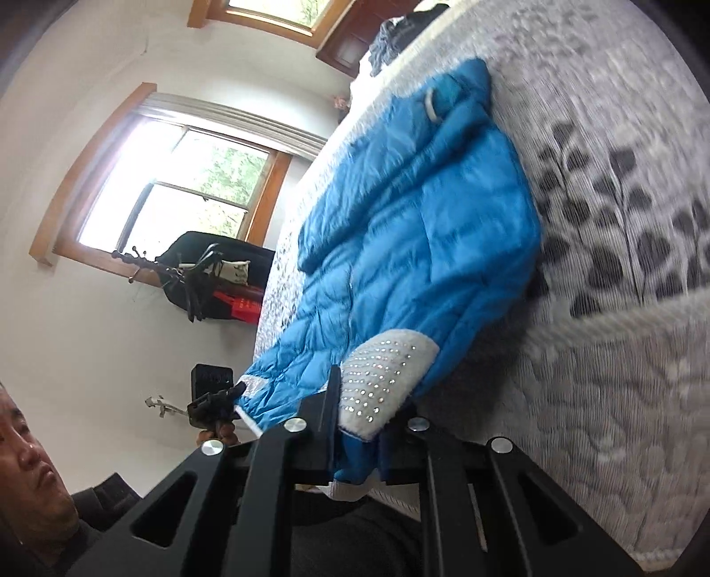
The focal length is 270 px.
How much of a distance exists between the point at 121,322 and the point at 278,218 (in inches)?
58.08

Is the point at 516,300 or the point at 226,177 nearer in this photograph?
the point at 516,300

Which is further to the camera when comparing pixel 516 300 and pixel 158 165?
pixel 158 165

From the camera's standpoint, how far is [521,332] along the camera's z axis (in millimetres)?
174

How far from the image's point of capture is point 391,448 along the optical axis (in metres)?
0.076

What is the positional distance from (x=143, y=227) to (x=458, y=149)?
7.446 feet

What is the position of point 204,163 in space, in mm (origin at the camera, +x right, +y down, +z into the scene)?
(-1382, -1276, 1978)

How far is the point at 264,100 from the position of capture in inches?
88.87

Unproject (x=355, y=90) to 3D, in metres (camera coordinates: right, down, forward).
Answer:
(0.002, -2.036, 2.033)

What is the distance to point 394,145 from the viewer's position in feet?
1.026

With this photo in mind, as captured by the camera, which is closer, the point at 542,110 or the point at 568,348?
the point at 568,348

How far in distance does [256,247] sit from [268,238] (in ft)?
1.293

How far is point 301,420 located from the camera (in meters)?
0.083

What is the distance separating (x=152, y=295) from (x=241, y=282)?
67.2cm

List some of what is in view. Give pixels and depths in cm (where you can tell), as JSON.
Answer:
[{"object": "black bag", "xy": [213, 275], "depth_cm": 149.3}, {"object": "bed", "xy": [621, 377]}, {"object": "window", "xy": [177, 187]}, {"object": "jacket", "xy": [422, 231], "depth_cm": 26.0}]

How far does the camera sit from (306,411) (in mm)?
92

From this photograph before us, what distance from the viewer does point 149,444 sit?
1162 mm

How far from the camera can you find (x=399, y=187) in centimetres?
30.5
